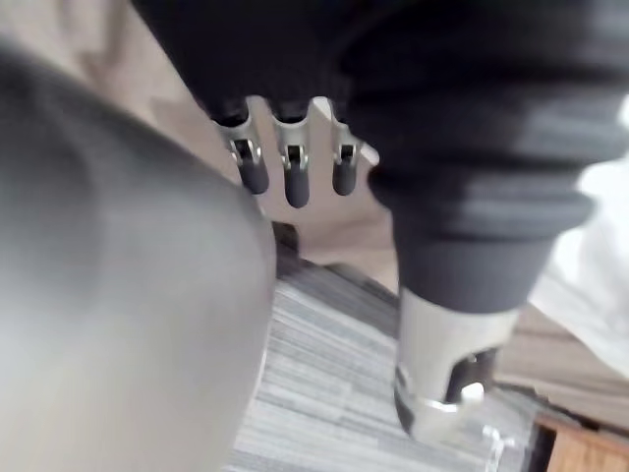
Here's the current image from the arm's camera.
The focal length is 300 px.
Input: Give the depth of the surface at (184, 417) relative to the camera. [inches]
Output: That's 3.3 in.
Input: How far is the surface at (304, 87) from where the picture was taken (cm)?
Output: 7.7 cm, roughly.
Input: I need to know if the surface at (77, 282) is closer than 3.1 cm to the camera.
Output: No
